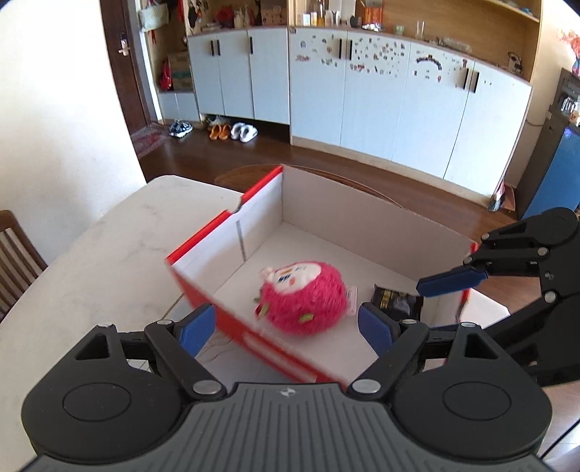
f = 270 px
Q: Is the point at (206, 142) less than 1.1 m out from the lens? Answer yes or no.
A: no
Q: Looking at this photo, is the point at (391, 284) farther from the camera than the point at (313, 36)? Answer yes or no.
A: no
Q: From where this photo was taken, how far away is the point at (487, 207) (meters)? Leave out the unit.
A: 1.57
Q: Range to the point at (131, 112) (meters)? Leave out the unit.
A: 2.34
